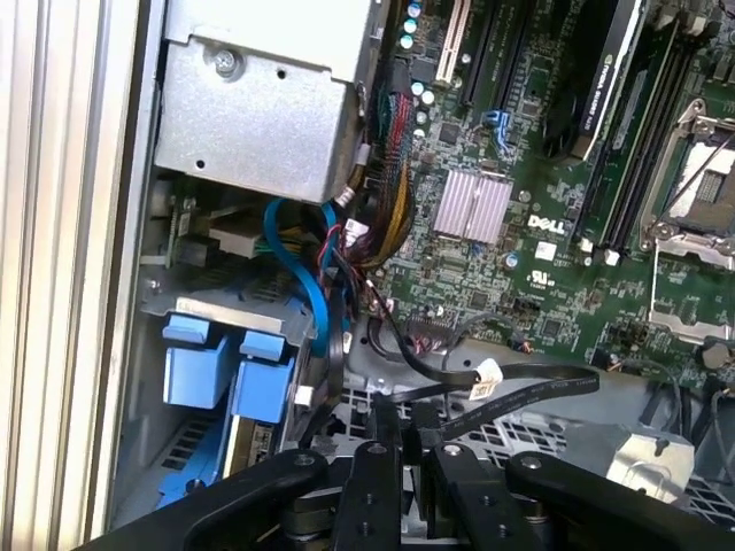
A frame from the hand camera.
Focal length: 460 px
What's the 3D distance the spot at column 307, row 35 to the spot at column 126, row 94, in inches? 2.5
What's the 3D distance the spot at column 349, row 47 to the spot at column 246, row 358, in inches? 5.0
What's the 3D distance the spot at column 157, row 88 to the spot at column 418, row 46, in inches? 7.0
What depth does the camera see the spot at column 307, row 35 at, in inches? 5.9
Tell me if the spot at column 126, row 94 is nearer to the camera than 9 inches. yes
How far back from the lens is the spot at column 349, row 47, in inches? 6.0
Where along the depth axis is the spot at column 418, row 46, counting from the camera, in inches? 11.0
